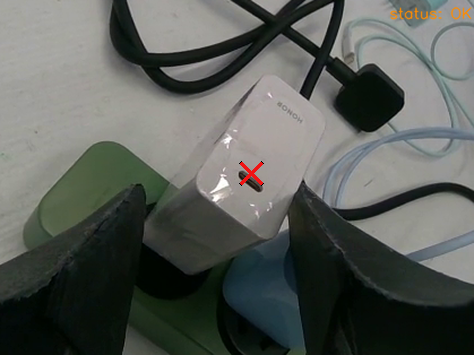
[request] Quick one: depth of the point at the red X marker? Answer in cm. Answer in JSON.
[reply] {"estimate_cm": 12.8}
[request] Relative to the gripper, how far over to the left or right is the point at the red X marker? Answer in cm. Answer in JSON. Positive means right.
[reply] {"right_cm": 1.1}
